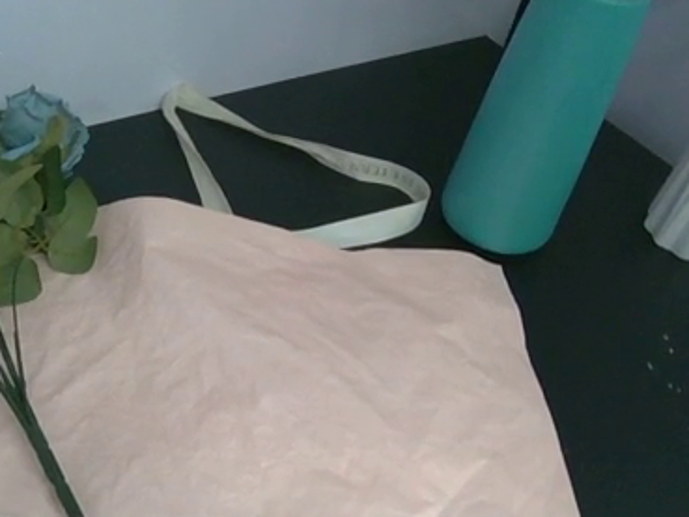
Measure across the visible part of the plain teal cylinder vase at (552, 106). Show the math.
Physical span ≈ 8.5 cm
Edges: (494, 80), (599, 127)
Span in the image = √((599 - 494)² + (127 - 80)²) = 115 px
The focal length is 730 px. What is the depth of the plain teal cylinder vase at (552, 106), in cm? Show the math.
Distance from the camera = focal length × physical span / span in the image = 730 × 8.5 / 115 = 54.0 cm
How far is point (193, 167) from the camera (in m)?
0.628
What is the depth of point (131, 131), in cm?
65.4
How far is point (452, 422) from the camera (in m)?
0.492
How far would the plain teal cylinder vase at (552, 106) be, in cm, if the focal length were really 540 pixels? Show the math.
Distance from the camera = focal length × physical span / span in the image = 540 × 8.5 / 115 = 39.9 cm
